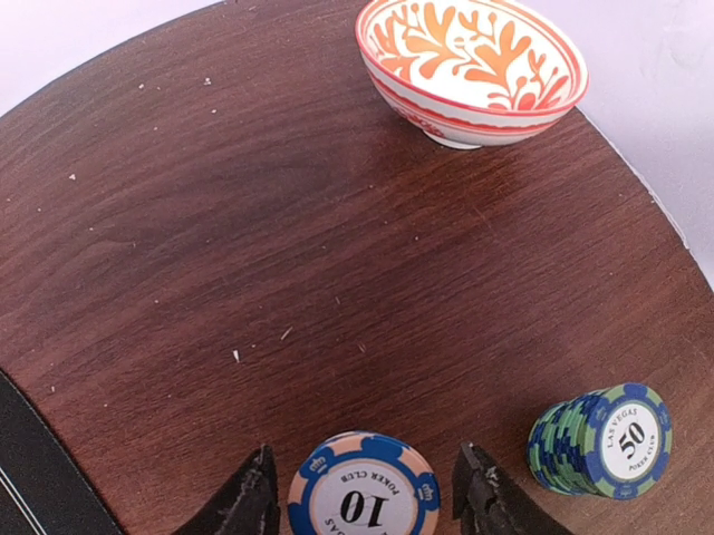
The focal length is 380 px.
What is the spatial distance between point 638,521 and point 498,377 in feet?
0.350

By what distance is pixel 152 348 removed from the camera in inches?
5.96

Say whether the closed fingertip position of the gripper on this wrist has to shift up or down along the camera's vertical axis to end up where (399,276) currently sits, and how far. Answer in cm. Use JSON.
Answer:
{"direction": "up", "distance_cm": 4.9}

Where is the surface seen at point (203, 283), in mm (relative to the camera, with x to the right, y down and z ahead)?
(-73, 9, 164)

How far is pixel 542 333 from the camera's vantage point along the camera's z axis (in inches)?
6.07

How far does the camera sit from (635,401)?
0.322 ft

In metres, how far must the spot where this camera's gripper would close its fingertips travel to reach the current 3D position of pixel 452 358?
0.070

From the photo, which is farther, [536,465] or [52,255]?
[52,255]

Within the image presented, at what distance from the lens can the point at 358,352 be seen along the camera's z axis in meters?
0.152

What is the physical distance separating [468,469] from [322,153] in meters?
0.164

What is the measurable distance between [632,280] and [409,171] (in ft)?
0.434

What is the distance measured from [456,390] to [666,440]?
8.6 cm

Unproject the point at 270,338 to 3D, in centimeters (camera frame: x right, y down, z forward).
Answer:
(-3.9, 3.1, 15.4)

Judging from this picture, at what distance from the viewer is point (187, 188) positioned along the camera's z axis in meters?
0.186

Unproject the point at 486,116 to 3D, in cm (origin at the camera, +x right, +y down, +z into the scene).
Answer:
(4.7, -5.7, 13.2)

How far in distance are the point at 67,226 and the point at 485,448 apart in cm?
25.0

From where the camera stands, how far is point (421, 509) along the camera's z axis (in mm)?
82

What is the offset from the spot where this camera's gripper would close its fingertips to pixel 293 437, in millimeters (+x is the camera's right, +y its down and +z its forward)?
(-29, 14, 45)

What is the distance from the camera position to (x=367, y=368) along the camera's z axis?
14.9 centimetres

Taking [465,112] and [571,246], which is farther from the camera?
[571,246]

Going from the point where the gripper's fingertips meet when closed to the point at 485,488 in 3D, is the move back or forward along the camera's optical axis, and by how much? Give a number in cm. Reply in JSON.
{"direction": "back", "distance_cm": 2.3}

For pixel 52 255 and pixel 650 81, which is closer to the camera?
pixel 52 255

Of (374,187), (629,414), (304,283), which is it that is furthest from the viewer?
(374,187)

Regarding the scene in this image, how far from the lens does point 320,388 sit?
0.479 feet

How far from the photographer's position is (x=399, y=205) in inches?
7.13

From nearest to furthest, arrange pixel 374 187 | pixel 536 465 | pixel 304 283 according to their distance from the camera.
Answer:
pixel 536 465
pixel 304 283
pixel 374 187

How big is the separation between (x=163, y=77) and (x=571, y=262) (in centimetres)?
29.3
